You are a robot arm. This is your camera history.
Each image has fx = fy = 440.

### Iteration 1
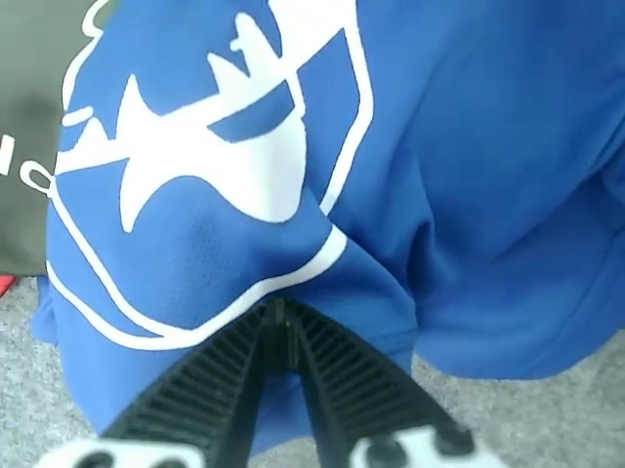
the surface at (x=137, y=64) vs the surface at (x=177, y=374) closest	The surface at (x=177, y=374).
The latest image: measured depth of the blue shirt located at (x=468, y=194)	13.2 centimetres.
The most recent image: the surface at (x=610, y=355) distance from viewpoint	17.8 centimetres.

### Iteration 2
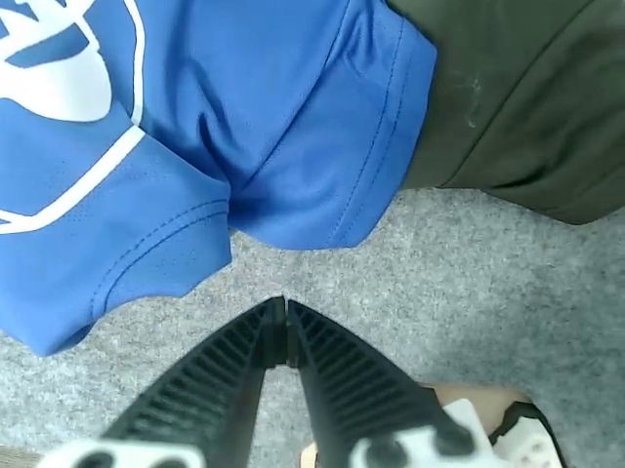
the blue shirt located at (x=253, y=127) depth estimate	17.7 centimetres.
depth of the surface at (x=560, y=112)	19.3 centimetres.
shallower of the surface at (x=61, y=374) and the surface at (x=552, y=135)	The surface at (x=552, y=135).
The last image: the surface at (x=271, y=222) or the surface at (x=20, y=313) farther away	The surface at (x=271, y=222).
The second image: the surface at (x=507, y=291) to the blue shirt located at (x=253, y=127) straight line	14.6 centimetres.
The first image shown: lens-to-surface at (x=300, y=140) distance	12.2 centimetres.
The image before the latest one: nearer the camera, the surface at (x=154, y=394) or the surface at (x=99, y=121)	The surface at (x=154, y=394).
